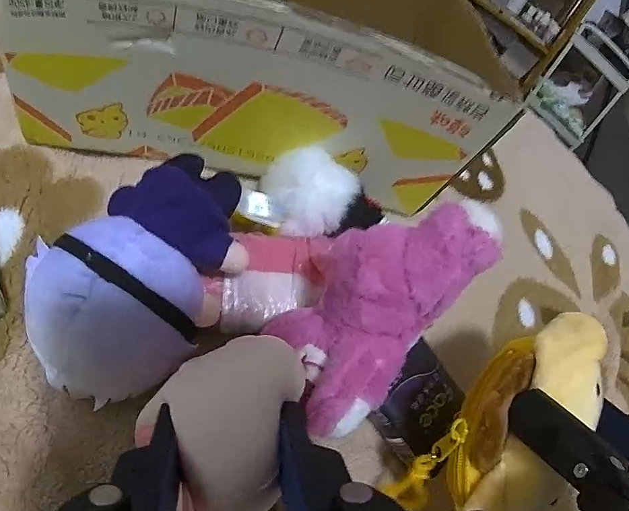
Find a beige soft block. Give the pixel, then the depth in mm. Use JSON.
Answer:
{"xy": [229, 409], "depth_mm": 104}

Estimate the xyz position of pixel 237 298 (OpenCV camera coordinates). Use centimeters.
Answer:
(-3.3, 1.9, 17.7)

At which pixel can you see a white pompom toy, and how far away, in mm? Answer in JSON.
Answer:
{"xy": [313, 190], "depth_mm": 193}

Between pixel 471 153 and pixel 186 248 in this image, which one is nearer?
pixel 186 248

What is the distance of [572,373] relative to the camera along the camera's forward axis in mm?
136

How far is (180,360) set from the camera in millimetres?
147

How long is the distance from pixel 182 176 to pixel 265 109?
55 millimetres

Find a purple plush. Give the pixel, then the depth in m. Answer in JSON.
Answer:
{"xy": [128, 301], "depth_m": 0.126}

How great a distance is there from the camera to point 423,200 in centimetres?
25.1

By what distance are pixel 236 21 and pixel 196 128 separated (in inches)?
2.66

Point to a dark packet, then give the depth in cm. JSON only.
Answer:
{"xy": [421, 409], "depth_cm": 18.6}

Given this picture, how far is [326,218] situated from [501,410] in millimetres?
114

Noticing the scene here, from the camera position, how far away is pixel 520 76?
3.354 feet

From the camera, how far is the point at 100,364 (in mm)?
125

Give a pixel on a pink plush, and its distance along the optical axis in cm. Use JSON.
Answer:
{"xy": [384, 301], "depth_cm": 13.5}

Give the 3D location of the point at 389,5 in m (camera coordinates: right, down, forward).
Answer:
(0.064, -0.184, 0.264)

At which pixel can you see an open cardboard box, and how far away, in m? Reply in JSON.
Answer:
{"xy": [236, 73], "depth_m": 0.163}

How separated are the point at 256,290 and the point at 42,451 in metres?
0.115

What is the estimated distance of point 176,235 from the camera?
14.9 centimetres

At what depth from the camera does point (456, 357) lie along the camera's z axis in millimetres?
231

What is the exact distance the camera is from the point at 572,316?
0.535ft

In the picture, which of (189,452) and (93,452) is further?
(93,452)

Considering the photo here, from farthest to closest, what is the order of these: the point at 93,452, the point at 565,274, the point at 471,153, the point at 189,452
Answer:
the point at 565,274 → the point at 471,153 → the point at 93,452 → the point at 189,452
